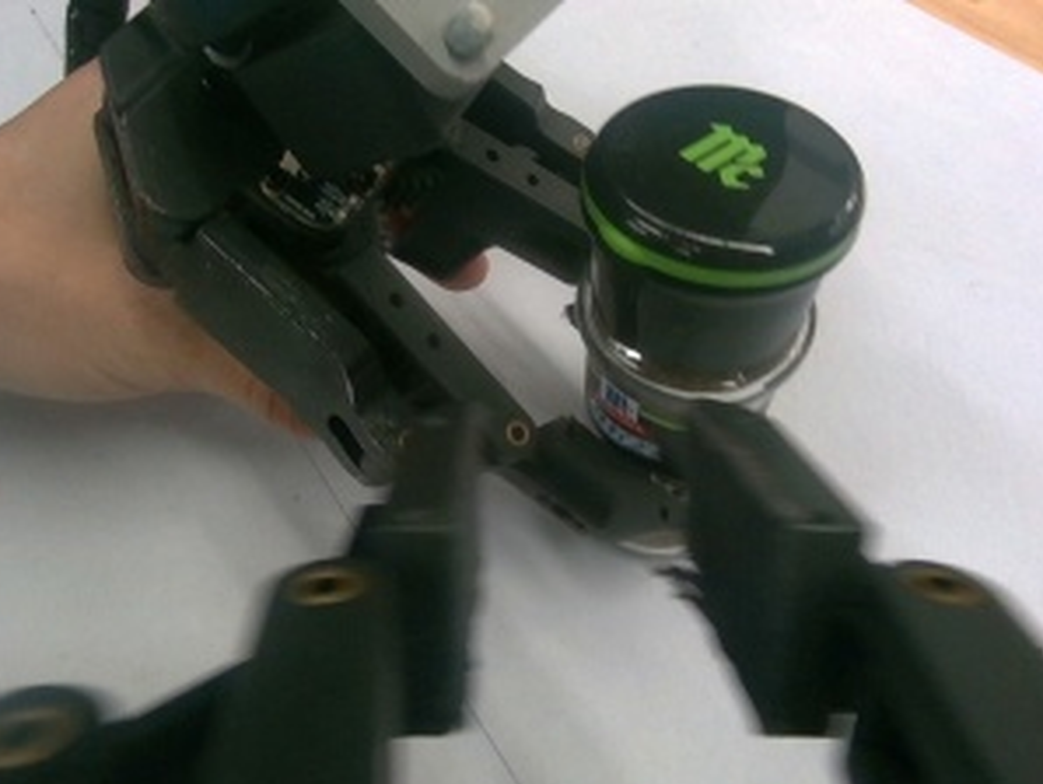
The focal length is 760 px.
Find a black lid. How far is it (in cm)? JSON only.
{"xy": [722, 173], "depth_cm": 10.7}
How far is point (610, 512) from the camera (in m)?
0.152
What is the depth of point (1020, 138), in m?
0.264
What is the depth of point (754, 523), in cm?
7.8
